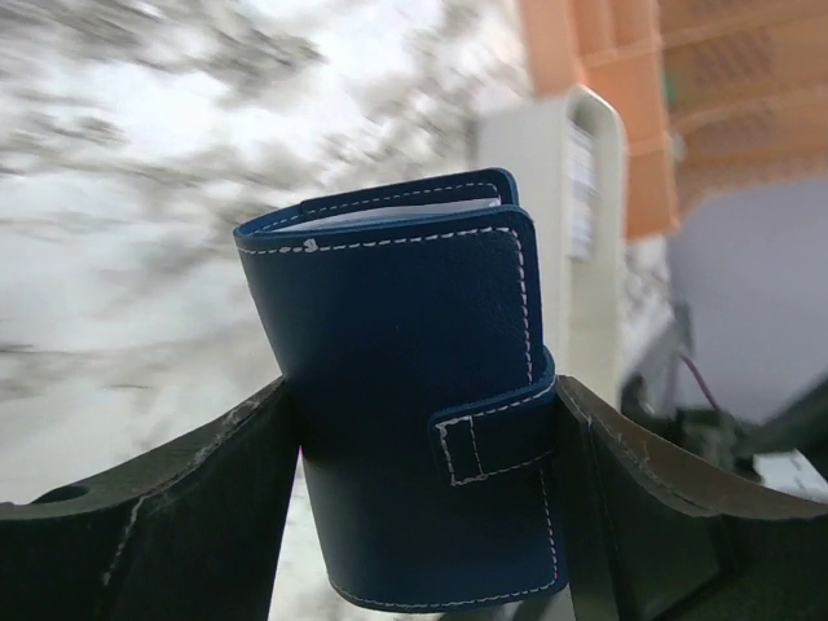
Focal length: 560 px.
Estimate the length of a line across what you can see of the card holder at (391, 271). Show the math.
Physical size ≈ 6.0 cm
Edges: (299, 422), (554, 373)
Size in the image = √((554 - 299)² + (422 - 373)²) = 260 px
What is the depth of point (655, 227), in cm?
52.2
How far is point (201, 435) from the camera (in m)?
0.099
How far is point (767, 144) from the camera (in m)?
0.677
